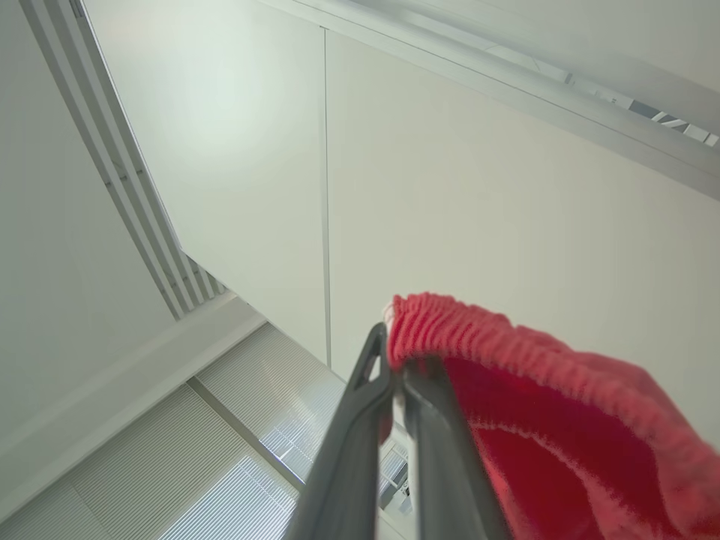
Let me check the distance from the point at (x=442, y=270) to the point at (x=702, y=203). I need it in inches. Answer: about 13.3 inches
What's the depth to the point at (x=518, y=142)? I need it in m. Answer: about 0.404 meters
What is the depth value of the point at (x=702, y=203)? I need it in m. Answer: about 0.325 meters
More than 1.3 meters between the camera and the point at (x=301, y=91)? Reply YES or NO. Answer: NO
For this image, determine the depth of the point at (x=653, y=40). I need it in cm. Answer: about 28.7 centimeters
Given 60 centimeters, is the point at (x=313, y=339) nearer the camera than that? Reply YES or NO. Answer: NO
